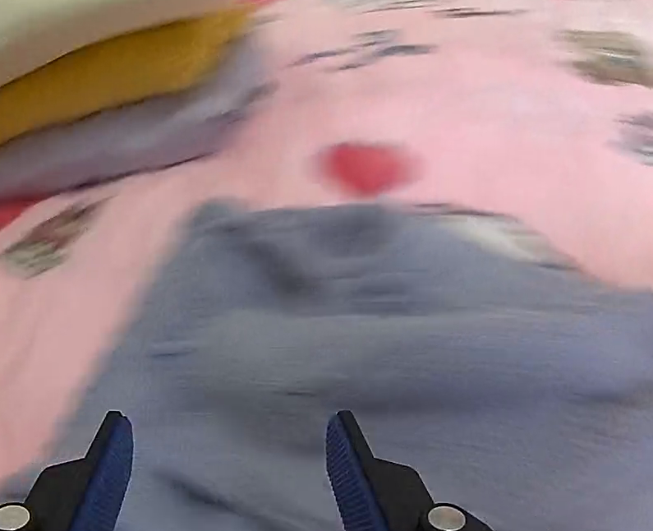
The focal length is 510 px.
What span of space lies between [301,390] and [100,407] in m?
0.10

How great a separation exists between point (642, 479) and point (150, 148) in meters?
0.47

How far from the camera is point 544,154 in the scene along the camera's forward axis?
408mm

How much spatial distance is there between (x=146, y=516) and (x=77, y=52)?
1.358 feet

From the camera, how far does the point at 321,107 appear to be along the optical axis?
52.0cm

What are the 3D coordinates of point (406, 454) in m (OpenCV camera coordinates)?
(0.037, 0.079, 0.205)

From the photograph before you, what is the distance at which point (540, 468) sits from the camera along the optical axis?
0.19 m

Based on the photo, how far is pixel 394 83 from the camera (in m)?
0.55

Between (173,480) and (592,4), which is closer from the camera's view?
(173,480)

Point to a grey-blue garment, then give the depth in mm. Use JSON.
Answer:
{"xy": [396, 373], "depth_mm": 227}

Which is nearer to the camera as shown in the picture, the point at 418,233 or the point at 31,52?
the point at 418,233

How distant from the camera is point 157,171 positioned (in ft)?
1.55

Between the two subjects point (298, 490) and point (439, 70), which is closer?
point (298, 490)

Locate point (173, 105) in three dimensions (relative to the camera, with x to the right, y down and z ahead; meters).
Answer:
(-0.142, -0.157, 0.457)

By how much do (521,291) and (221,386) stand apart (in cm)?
16.4

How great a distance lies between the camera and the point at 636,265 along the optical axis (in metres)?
0.31

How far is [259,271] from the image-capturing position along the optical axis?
29.2cm

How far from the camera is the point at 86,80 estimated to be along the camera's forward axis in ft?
1.41
